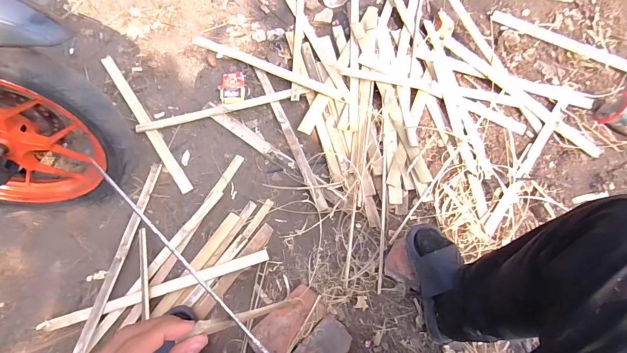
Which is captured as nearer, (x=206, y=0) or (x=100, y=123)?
(x=100, y=123)

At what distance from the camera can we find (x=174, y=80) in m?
1.03

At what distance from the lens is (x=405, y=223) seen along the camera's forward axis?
85.5cm

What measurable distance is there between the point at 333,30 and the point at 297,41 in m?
0.12

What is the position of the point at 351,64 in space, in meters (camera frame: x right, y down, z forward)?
(0.113, -0.333, 0.986)

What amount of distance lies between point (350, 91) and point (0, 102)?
80.9 cm

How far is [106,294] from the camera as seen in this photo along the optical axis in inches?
30.55

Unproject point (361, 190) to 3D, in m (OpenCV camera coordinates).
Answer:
(0.120, 0.034, 0.823)

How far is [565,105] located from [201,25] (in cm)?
114.6

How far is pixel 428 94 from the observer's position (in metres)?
0.96

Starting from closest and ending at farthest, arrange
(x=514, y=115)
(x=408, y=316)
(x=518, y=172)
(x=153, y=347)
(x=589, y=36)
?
(x=153, y=347), (x=408, y=316), (x=518, y=172), (x=514, y=115), (x=589, y=36)

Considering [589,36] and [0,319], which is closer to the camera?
[0,319]

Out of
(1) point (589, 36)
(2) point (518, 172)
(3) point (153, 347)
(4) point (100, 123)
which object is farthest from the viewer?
(1) point (589, 36)

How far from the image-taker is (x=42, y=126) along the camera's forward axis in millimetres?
748

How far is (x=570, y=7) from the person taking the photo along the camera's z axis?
1096 mm

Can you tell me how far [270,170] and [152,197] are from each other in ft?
1.06

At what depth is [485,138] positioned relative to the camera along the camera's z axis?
0.94 m

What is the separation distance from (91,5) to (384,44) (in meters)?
1.01

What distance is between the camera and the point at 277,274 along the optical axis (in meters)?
0.81

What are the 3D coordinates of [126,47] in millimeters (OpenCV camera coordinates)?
(-606, -418, 1069)

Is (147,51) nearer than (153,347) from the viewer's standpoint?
No

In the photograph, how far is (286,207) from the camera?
871mm

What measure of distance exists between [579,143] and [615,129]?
0.365 feet
